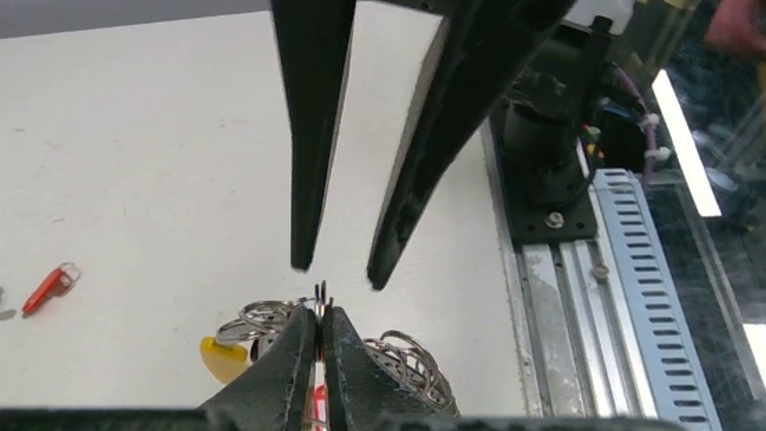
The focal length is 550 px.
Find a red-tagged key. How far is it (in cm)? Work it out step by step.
Position in the image: (63, 277)
Opposite edges: (25, 316), (75, 266)
Size in pixels = sqrt((75 - 25)^2 + (316 - 266)^2) = 71 px
Physical size ≈ 6.0 cm
Distance from the camera = focal length * physical size / size in pixels = 550 * 6.0 / 71 = 46.5 cm
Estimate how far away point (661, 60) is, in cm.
54.5
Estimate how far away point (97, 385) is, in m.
0.437
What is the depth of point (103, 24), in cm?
73.9
